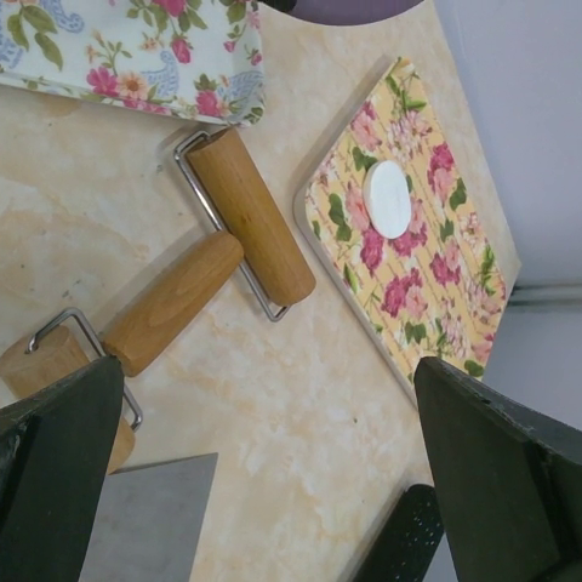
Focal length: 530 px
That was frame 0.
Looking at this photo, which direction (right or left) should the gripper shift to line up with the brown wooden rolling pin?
left
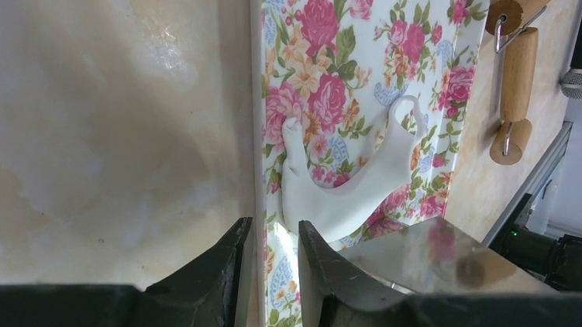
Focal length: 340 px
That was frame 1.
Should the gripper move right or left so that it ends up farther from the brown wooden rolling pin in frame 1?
left
